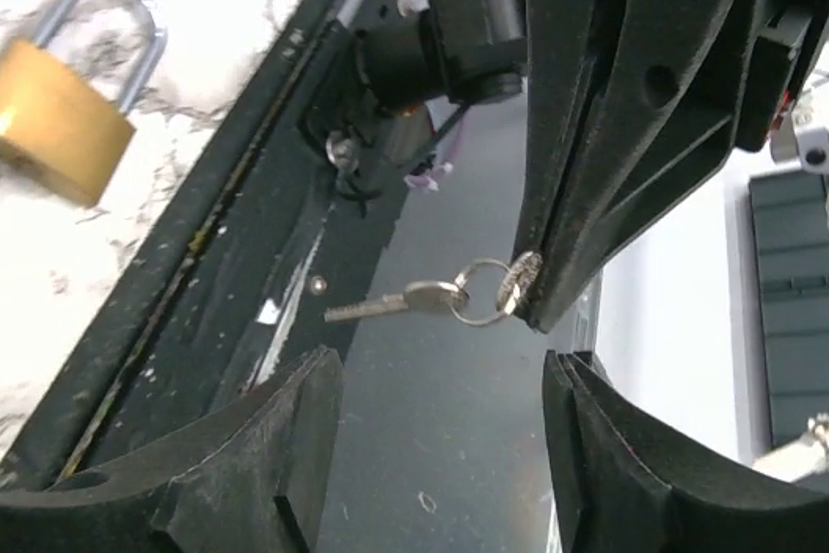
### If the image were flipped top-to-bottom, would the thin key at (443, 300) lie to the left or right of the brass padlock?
Right.

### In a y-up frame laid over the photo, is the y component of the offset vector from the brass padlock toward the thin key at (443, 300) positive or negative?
Negative.

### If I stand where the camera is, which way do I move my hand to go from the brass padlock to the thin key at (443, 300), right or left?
Right.

